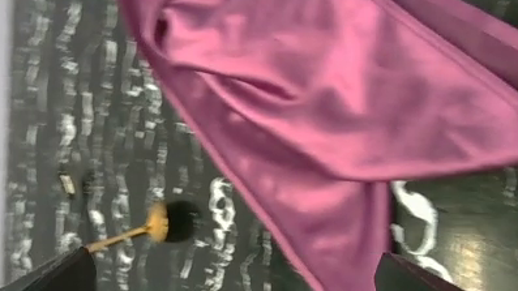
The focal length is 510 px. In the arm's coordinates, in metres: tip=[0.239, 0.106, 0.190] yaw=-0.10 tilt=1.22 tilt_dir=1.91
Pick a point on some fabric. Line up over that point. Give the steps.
Fabric: pixel (329, 77)
Going straight down, the gripper lands at: (489, 266)
Error right in the image ≈ -0.085 m
Error up in the image ≈ 0.124 m
Image right, in the arm's axes = (cos(yaw), sin(yaw)) = (cos(-0.10), sin(-0.10)) = (0.995, -0.100)
Image up, in the arm's axes = (-sin(yaw), cos(yaw)) = (0.100, 0.995)
Move = error right × image right + error up × image up = -0.085 × (0.995, -0.100) + 0.124 × (0.100, 0.995) = (-0.072, 0.132) m
Goal = tip + move = (0.239, 0.106) + (-0.072, 0.132) = (0.167, 0.238) m
Length of the move = √((-0.072)² + 0.132²) = 0.150 m
Lined up before the move (within 0.02 m)? 0.150 ≥ 0.02, so no
